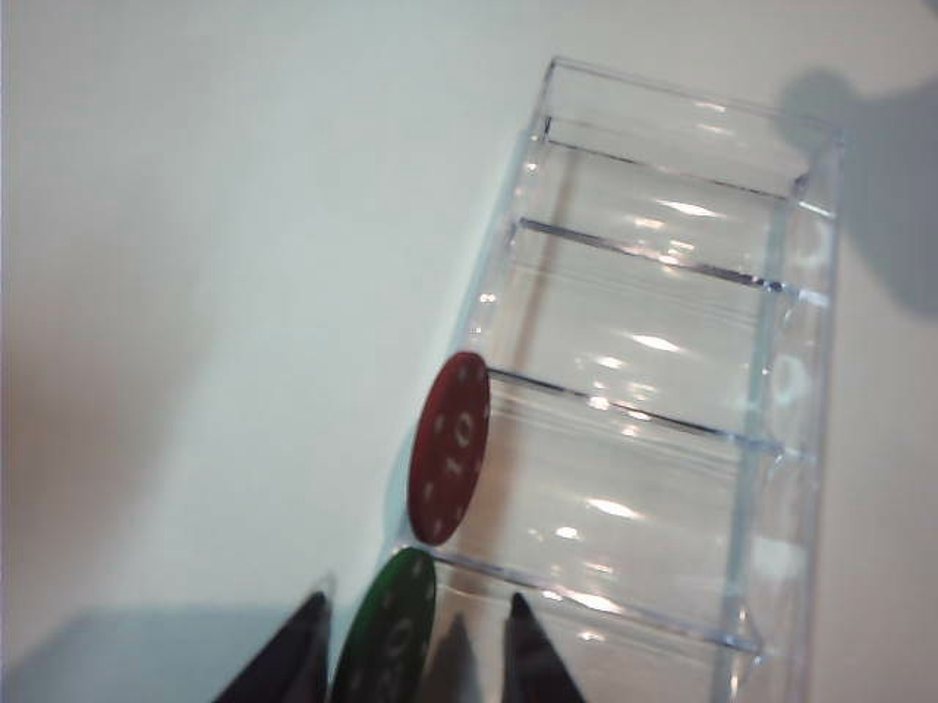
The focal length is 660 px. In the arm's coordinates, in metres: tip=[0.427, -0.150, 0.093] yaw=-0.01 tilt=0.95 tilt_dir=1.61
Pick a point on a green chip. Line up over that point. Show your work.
Green chip: at (383, 658)
Spot straight below the gripper: (445, 634)
Offset right in the image ~ -0.007 m
Offset up in the image ~ -0.005 m
Image right, in the arm's axes = (cos(yaw), sin(yaw)) = (cos(-0.01), sin(-0.01)) = (1.000, -0.010)
Image up, in the arm's axes = (-sin(yaw), cos(yaw)) = (0.010, 1.000)
Move = offset right * image right + offset up * image up = -0.007 * (1.000, -0.010) + (-0.005) * (0.010, 1.000) = (-0.007, -0.005) m
New position = tip + move = (0.427, -0.150) + (-0.007, -0.005) = (0.420, -0.155) m
Distance to move = sqrt((-0.007)**2 + (-0.005)**2) = 0.009 m
Lined up before the move (within 0.02 m)? 0.009 < 0.02, so yes
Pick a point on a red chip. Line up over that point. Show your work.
Red chip: at (455, 418)
Spot straight below the gripper: (445, 634)
Offset right in the image ~ 0.004 m
Offset up in the image ~ 0.035 m
Image right, in the arm's axes = (cos(yaw), sin(yaw)) = (cos(-0.01), sin(-0.01)) = (1.000, -0.010)
Image up, in the arm's axes = (-sin(yaw), cos(yaw)) = (0.010, 1.000)
Move = offset right * image right + offset up * image up = 0.004 * (1.000, -0.010) + 0.035 * (0.010, 1.000) = (0.004, 0.035) m
New position = tip + move = (0.427, -0.150) + (0.004, 0.035) = (0.431, -0.115) m
Distance to move = sqrt(0.004**2 + 0.035**2) = 0.035 m
Lined up before the move (within 0.02 m)? 0.035 >= 0.02, so no
